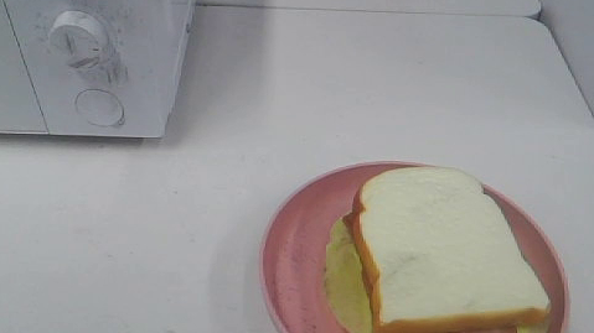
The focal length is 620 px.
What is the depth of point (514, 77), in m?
0.62
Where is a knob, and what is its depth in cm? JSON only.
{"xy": [78, 37], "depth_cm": 42.5}
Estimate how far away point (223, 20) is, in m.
0.67
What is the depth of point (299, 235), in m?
0.46
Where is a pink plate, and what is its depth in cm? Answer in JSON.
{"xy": [297, 237], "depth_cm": 45.5}
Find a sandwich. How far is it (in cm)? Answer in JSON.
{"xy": [439, 301], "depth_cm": 37.5}
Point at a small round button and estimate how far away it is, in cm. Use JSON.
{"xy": [101, 107], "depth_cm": 48.8}
